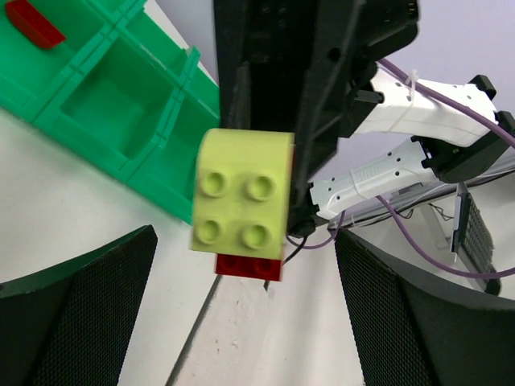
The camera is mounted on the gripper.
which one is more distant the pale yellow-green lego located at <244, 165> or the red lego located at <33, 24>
the red lego
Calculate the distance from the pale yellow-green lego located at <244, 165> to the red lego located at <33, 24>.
about 44.8 cm
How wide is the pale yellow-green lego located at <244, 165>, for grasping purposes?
about 3.2 cm
